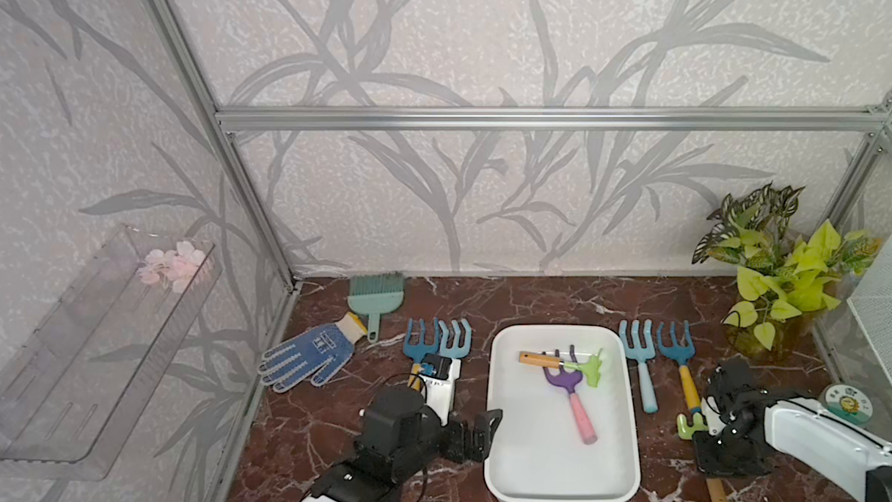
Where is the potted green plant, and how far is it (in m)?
(785, 278), 0.908 m
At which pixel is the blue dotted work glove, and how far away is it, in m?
(318, 349), 1.097 m
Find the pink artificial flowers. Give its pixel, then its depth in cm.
(174, 267), 78.2 cm
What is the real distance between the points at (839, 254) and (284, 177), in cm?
103.6
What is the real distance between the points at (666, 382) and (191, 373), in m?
0.862
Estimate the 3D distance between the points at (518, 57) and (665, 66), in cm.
24.9
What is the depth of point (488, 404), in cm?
93.7
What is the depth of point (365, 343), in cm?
111.4
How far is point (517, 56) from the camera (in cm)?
90.1
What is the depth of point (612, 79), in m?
0.935
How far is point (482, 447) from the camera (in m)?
0.724
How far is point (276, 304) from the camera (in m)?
1.236
